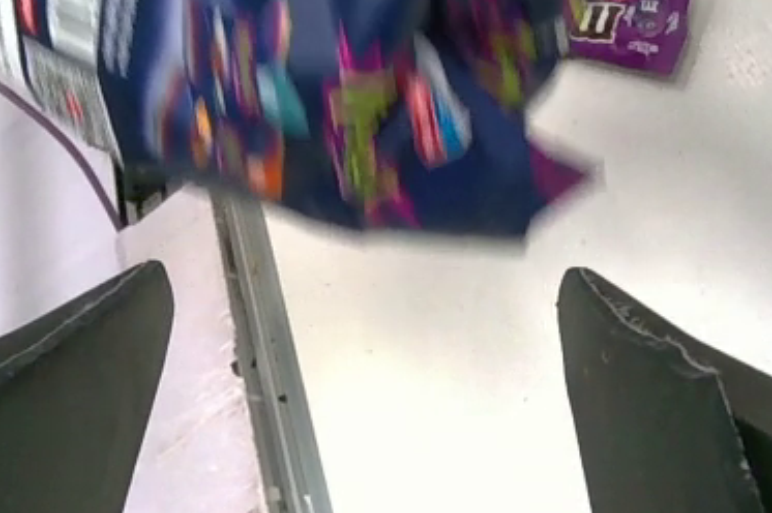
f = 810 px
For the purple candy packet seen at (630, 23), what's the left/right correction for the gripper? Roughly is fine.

Right 0.13m.

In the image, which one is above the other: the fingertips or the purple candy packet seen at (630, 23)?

The purple candy packet seen at (630, 23).

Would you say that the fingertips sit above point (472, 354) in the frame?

Yes.

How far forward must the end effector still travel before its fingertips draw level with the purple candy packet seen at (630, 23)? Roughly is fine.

Around 0.27m.

